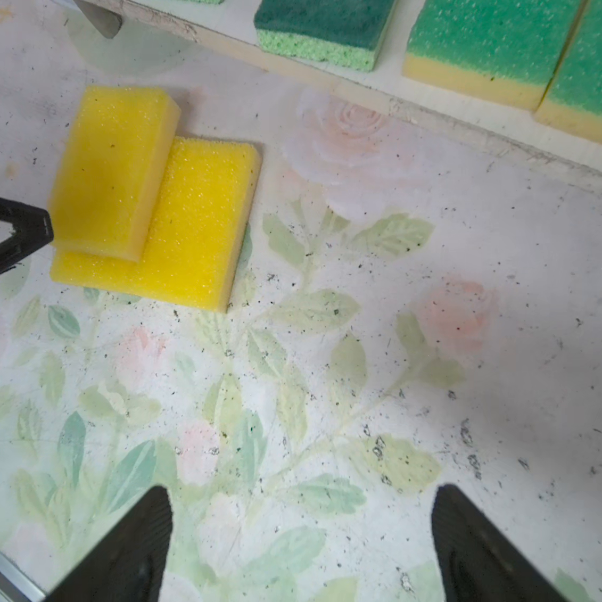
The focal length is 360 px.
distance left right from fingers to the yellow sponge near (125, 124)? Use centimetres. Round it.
12 centimetres left.
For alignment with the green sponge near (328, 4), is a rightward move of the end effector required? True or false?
True.
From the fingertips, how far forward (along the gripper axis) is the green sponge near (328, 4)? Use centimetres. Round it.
17 centimetres.
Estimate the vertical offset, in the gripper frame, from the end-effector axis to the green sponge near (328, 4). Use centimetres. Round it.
13 centimetres up.
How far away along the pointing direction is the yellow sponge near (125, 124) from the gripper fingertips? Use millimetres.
216 millimetres.
